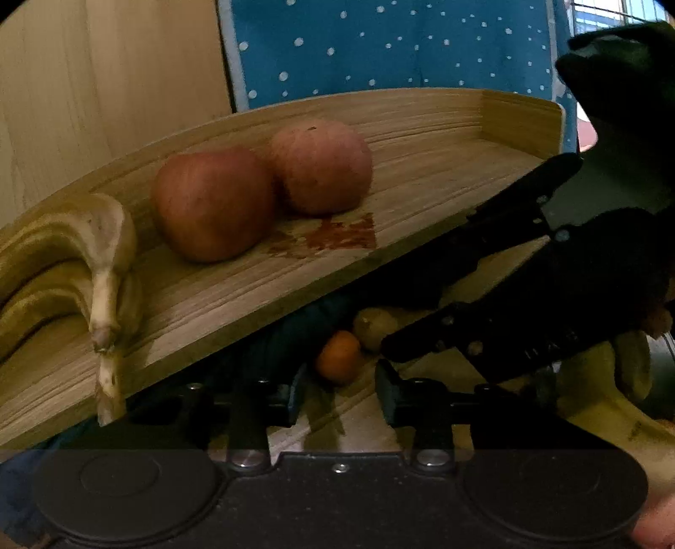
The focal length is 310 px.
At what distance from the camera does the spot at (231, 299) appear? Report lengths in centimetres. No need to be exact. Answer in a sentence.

The estimated depth of the spot at (231, 299) from the camera is 14 cm.

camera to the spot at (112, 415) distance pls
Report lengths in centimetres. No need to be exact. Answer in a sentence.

Measured from the camera, the spot at (112, 415) is 8 cm away.

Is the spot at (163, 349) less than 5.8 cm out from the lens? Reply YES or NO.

NO

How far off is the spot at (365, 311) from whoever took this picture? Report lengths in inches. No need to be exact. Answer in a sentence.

The z-distance from the camera to the spot at (365, 311) is 7 in.

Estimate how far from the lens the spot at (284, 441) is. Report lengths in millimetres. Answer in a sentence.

The depth of the spot at (284, 441) is 150 mm.

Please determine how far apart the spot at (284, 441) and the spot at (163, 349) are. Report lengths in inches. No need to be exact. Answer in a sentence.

The distance of the spot at (284, 441) from the spot at (163, 349) is about 3 in.

